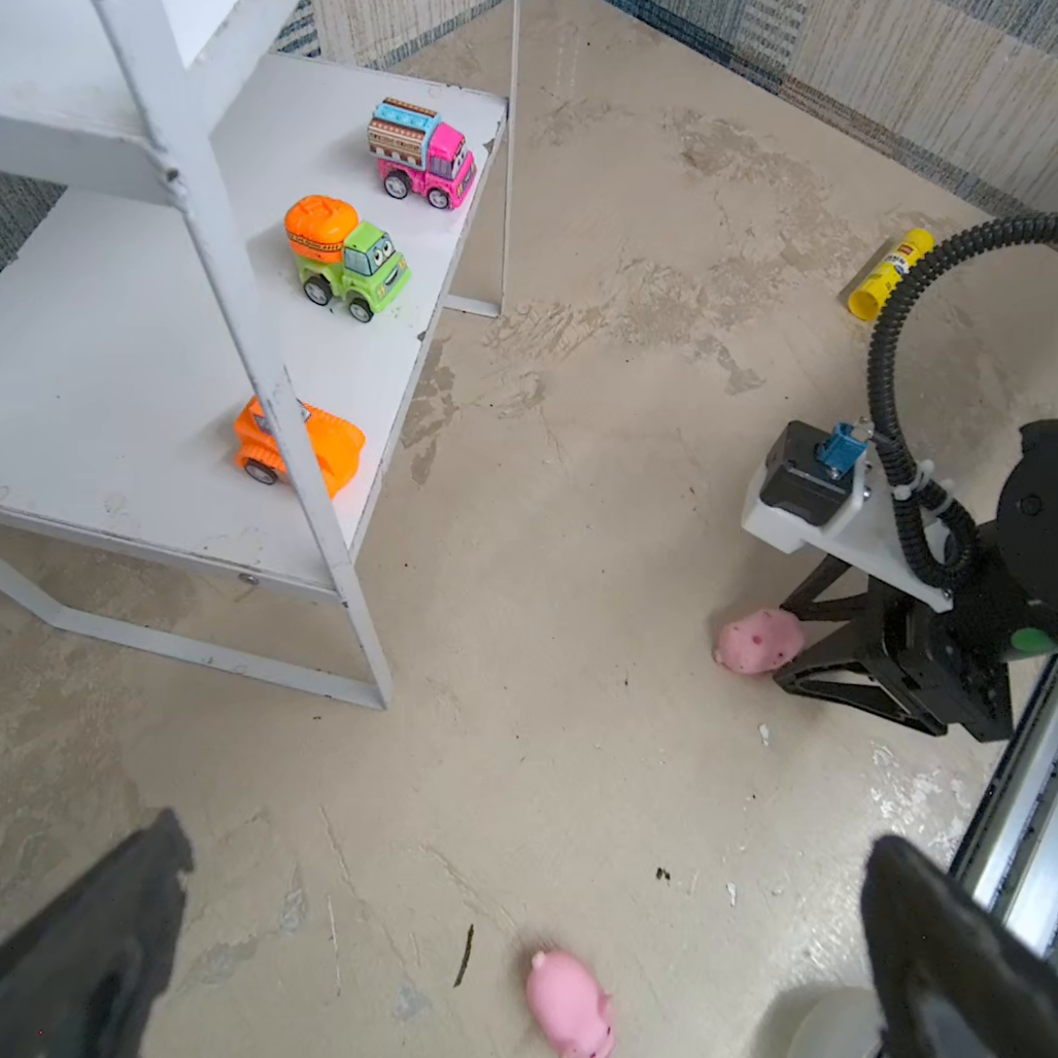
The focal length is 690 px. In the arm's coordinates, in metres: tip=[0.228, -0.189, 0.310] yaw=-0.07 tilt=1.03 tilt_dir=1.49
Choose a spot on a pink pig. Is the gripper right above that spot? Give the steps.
Pink pig: pixel (566, 995)
Where the gripper would land: (500, 930)
Gap right in the picture: about 0.031 m
Gap up in the picture: about -0.024 m
Picture right, in the arm's axes = (cos(yaw), sin(yaw)) = (cos(-0.07), sin(-0.07)) = (0.998, -0.070)
Picture up, in the arm's axes = (-sin(yaw), cos(yaw)) = (0.070, 0.998)
Move = gap right * picture right + gap up * picture up = 0.031 * (0.998, -0.070) + (-0.024) * (0.070, 0.998) = (0.029, -0.026) m
New position = tip + move = (0.228, -0.189) + (0.029, -0.026) = (0.257, -0.215) m
Length of the move = sqrt(0.029^2 + (-0.026)^2) = 0.039 m
Lined up (within 0.02 m)? 0.039 >= 0.02, so no
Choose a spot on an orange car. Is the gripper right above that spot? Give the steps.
Orange car: pixel (339, 441)
Where the gripper would land: (500, 930)
Gap right in the picture: about -0.064 m
Gap up in the picture: about 0.146 m
Picture right, in the arm's axes = (cos(yaw), sin(yaw)) = (cos(-0.07), sin(-0.07)) = (0.998, -0.070)
Picture up, in the arm's axes = (-sin(yaw), cos(yaw)) = (0.070, 0.998)
Move = gap right * picture right + gap up * picture up = -0.064 * (0.998, -0.070) + 0.146 * (0.070, 0.998) = (-0.054, 0.150) m
New position = tip + move = (0.228, -0.189) + (-0.054, 0.150) = (0.174, -0.039) m
Length of the move = sqrt((-0.054)^2 + 0.150^2) = 0.159 m
Lined up (within 0.02 m)? 0.159 >= 0.02, so no
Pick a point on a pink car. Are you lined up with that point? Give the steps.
Pink car: pixel (421, 149)
Where the gripper would land: (500, 930)
Gap right in the picture: about -0.042 m
Gap up in the picture: about 0.292 m
Picture right, in the arm's axes = (cos(yaw), sin(yaw)) = (cos(-0.07), sin(-0.07)) = (0.998, -0.070)
Picture up, in the arm's axes = (-sin(yaw), cos(yaw)) = (0.070, 0.998)
Move = gap right * picture right + gap up * picture up = -0.042 * (0.998, -0.070) + 0.292 * (0.070, 0.998) = (-0.021, 0.294) m
New position = tip + move = (0.228, -0.189) + (-0.021, 0.294) = (0.207, 0.105) m
Length of the move = sqrt((-0.021)^2 + 0.294^2) = 0.295 m
Lined up (within 0.02 m)? 0.295 >= 0.02, so no
